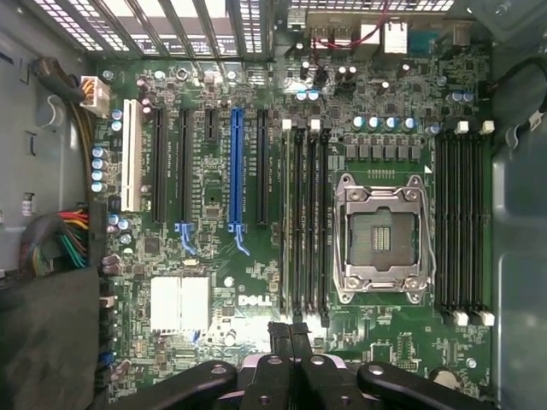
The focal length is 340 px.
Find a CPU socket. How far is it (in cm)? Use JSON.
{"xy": [382, 248], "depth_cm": 26.7}
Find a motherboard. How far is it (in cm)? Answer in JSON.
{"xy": [314, 191], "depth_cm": 26.9}
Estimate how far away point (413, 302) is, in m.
0.27
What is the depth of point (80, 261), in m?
0.24
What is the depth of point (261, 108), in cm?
27.2
